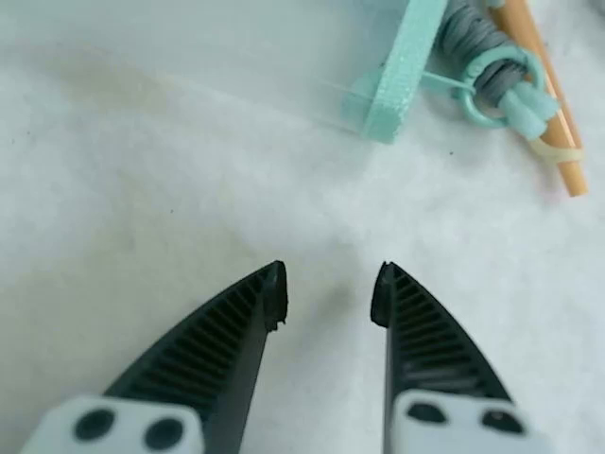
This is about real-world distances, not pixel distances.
The straight-line distance between point (107, 306) and point (168, 121) is 6.7cm.
The distance between the camera and point (168, 121) comes out to 14.9cm.
The distance of point (306, 195) from point (119, 269) is about 6.8cm.
The depth of point (107, 306) is 14.4cm.
Measured from the camera, point (119, 269) is 14.5cm away.
The camera sees point (301, 132) at a depth of 14.8cm.
The distance separating point (301, 132) and point (519, 337) is roughly 9.9cm.
